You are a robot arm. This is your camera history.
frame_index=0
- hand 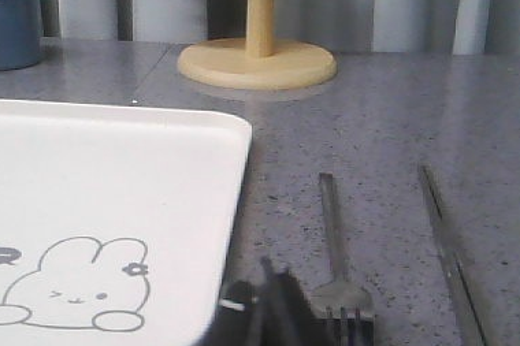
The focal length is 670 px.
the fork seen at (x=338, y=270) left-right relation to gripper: Right
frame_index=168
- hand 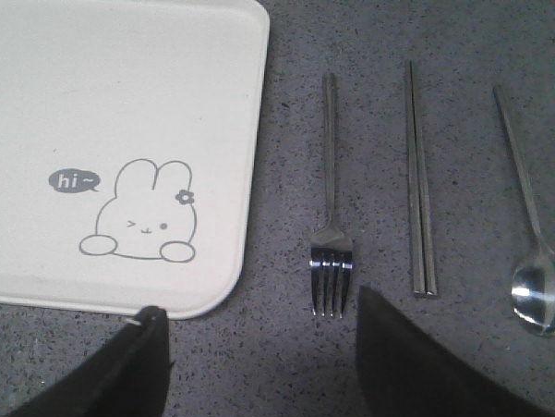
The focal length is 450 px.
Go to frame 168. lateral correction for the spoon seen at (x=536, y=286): 0.154 meters to the right
